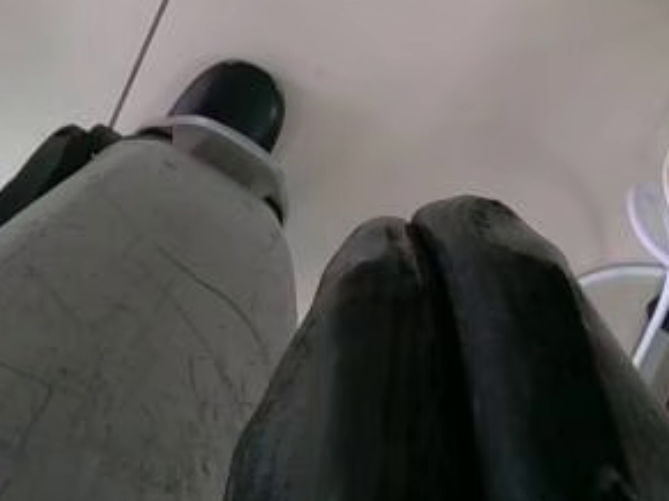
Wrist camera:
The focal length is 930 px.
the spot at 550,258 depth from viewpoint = 7.9 cm.
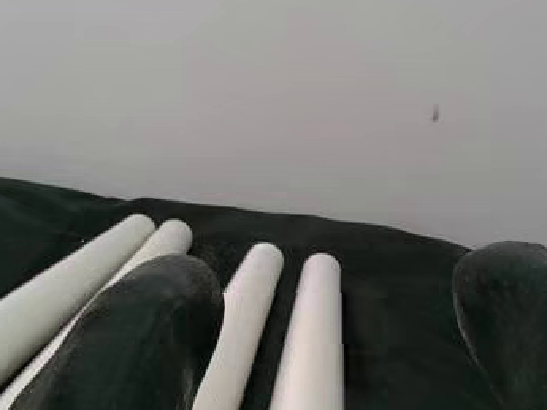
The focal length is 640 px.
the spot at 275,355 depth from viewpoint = 32.6 cm.
